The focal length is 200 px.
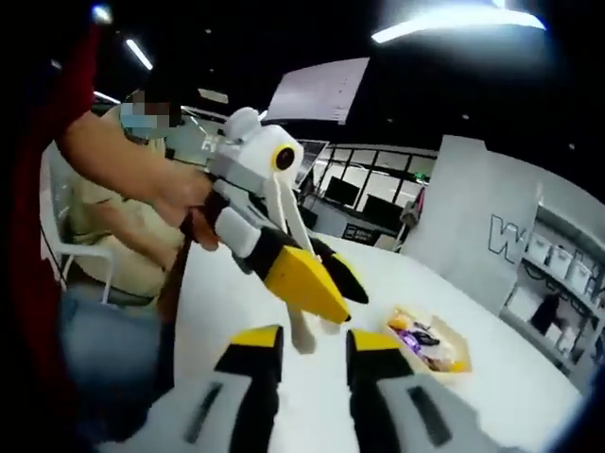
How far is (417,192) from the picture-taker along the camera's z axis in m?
3.096

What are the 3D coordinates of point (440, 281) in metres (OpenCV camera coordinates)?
(0.659, 0.229, 0.852)

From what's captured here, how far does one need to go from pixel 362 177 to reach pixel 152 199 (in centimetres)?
441.4

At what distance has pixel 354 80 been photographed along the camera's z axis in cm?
55.0

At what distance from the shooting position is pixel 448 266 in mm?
2019

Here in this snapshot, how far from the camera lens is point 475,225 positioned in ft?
5.944

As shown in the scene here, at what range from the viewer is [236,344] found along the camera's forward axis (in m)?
0.085

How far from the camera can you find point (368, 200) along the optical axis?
3465mm

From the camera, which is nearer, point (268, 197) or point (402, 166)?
point (268, 197)

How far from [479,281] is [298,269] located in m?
2.584

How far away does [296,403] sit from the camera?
0.446 feet

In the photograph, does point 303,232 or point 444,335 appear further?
point 444,335

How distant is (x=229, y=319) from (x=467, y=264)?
2.565 metres

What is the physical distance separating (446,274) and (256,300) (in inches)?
98.06

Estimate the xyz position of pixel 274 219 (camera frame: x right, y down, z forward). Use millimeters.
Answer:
(-28, -13, 142)

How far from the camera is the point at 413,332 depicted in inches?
10.23

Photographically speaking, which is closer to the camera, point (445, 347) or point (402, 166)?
point (445, 347)

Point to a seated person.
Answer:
(113, 226)
